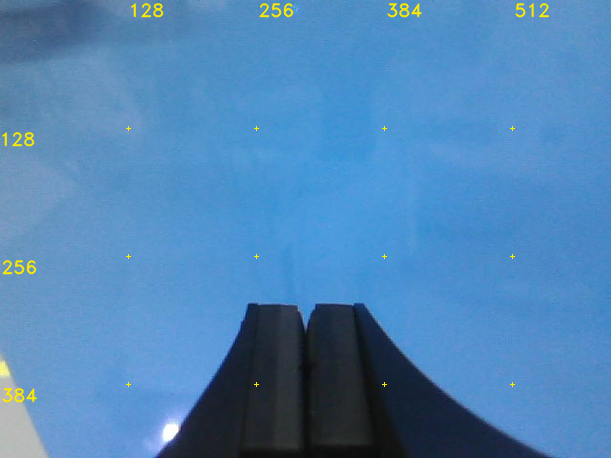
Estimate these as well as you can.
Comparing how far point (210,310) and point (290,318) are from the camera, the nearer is point (290,318).
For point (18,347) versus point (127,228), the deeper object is point (18,347).
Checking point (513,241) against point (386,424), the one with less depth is point (386,424).
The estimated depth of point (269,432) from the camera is 7.3 centimeters.
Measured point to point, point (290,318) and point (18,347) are 36.5 centimeters apart.
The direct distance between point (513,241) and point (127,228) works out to 25.3 centimeters.
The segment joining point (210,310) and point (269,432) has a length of 27.7 centimeters.
